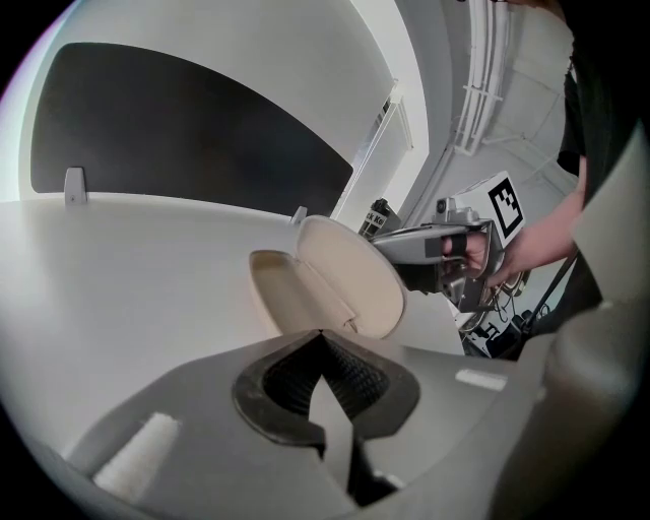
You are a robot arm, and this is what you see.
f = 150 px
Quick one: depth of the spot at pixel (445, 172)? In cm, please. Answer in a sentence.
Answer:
The spot at pixel (445, 172) has a depth from the camera of 227.9 cm.
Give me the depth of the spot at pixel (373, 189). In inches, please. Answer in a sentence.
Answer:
Relative to the camera, the spot at pixel (373, 189) sits at a depth of 48.8 in.
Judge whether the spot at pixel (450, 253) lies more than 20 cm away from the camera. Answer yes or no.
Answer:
no
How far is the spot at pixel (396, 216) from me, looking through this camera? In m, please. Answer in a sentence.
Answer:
The spot at pixel (396, 216) lies at roughly 1.200 m from the camera.
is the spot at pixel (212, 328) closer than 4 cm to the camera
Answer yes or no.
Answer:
no
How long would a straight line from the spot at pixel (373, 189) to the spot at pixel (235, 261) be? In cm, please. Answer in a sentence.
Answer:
Taking depth into account, the spot at pixel (373, 189) and the spot at pixel (235, 261) are 132.6 cm apart.
